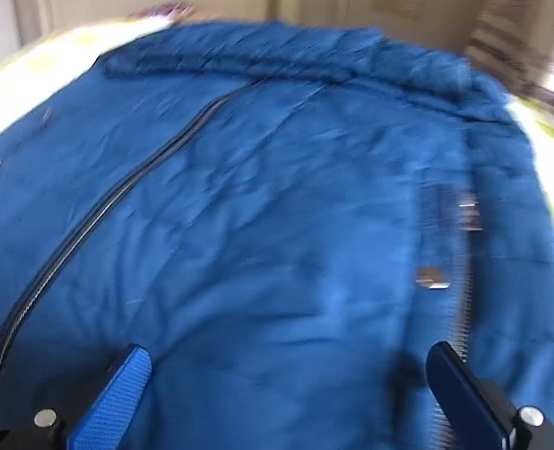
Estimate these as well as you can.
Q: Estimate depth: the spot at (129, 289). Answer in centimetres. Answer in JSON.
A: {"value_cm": 12.5}
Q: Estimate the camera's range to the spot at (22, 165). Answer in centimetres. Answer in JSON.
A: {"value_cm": 20.8}
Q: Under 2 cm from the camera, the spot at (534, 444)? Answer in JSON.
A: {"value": false}
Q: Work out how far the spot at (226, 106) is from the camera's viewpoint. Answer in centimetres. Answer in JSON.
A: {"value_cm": 24.3}
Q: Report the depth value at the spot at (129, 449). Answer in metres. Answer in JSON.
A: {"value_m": 0.081}
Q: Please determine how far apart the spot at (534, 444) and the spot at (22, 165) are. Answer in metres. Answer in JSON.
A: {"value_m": 0.324}
